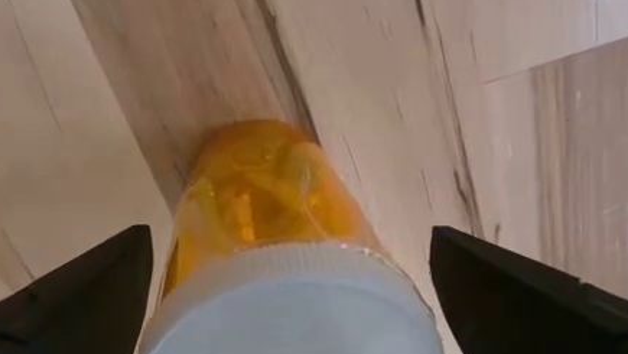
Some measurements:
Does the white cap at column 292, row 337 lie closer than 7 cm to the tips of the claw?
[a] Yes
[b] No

a

